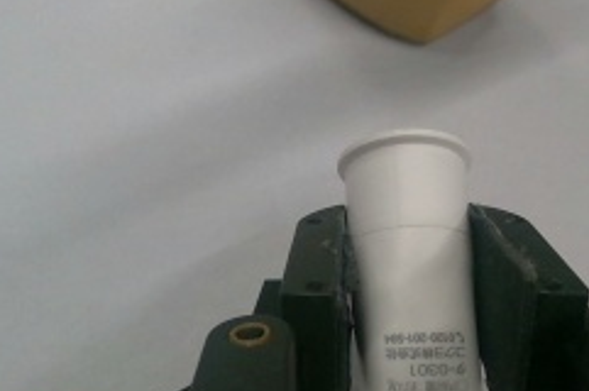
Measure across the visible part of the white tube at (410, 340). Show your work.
Actual size ≈ 1.9 cm
Endpoints: (365, 343), (475, 336)
Apparent size = √((475 - 365)² + (343 - 336)²) = 110 px
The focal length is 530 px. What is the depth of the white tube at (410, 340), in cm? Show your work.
Distance = focal length × actual size / apparent size = 530 × 1.9 / 110 = 9.2 cm
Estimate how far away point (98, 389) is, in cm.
10.5
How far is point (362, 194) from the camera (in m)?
0.097
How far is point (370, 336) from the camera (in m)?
0.091
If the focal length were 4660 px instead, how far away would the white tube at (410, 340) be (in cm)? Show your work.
Distance = focal length × actual size / apparent size = 4660 × 1.9 / 110 = 80.5 cm
